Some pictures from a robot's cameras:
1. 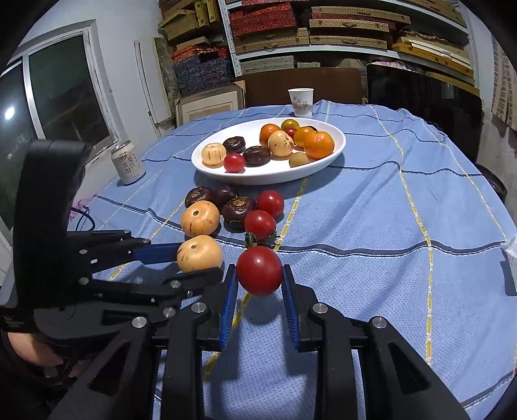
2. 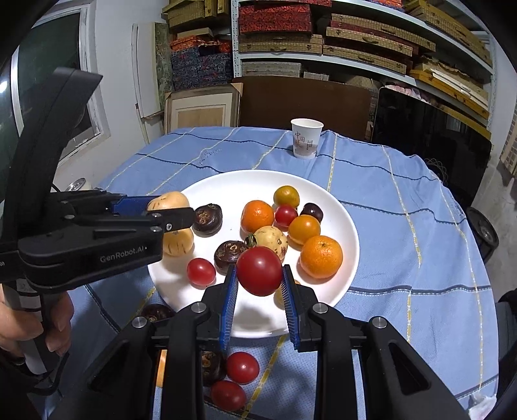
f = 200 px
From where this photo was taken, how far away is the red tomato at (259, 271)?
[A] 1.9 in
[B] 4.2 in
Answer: [B] 4.2 in
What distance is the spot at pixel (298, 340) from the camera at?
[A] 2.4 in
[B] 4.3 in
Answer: [A] 2.4 in
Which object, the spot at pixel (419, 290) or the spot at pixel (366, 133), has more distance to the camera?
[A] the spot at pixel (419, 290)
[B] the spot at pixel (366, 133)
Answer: [B] the spot at pixel (366, 133)
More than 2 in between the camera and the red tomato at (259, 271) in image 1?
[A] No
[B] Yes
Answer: [B] Yes
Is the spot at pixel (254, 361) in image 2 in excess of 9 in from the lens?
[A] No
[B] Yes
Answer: [A] No
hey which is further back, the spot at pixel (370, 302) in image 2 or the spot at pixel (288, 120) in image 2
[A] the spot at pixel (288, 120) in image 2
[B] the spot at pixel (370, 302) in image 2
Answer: [A] the spot at pixel (288, 120) in image 2
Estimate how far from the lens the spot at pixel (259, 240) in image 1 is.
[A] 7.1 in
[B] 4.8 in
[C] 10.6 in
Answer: [A] 7.1 in
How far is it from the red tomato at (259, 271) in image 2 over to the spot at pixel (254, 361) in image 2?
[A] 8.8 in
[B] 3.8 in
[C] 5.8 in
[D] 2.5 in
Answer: [B] 3.8 in
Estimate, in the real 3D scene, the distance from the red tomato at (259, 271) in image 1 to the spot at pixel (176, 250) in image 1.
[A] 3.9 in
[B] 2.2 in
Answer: [A] 3.9 in
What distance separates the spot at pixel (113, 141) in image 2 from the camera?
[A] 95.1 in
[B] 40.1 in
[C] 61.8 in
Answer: [B] 40.1 in
